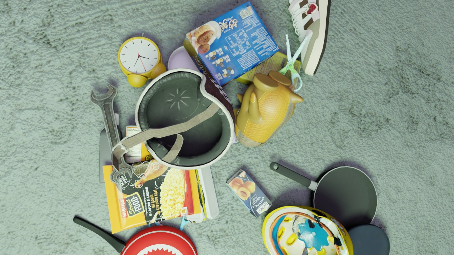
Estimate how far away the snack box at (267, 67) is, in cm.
94.4
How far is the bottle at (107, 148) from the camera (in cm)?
83.4
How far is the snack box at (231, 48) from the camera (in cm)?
85.6
